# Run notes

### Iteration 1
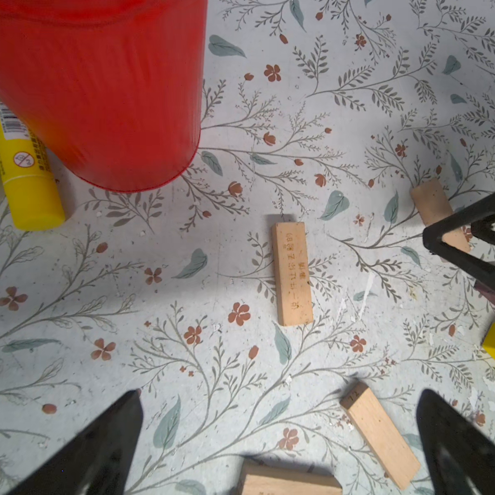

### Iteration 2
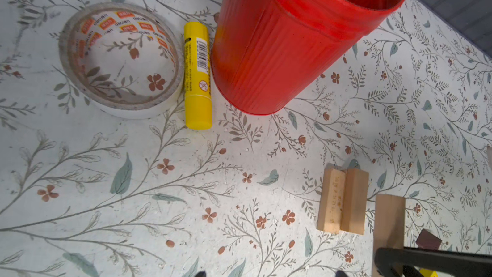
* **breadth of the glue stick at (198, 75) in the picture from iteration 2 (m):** 0.023
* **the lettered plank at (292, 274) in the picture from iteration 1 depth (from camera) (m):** 0.217
